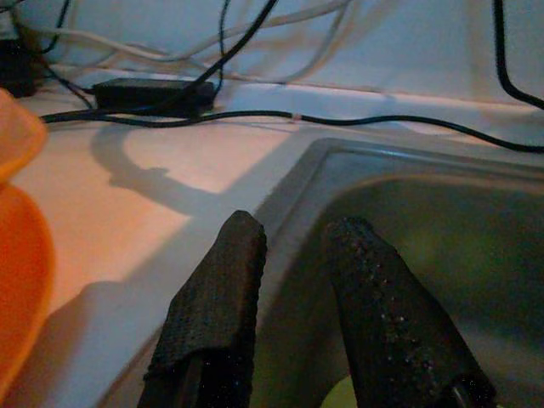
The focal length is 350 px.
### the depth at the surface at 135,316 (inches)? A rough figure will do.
5 inches

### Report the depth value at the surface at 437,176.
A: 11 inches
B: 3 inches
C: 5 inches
A

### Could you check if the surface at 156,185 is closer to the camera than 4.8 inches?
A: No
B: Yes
A

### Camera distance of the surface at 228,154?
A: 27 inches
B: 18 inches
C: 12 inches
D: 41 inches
C

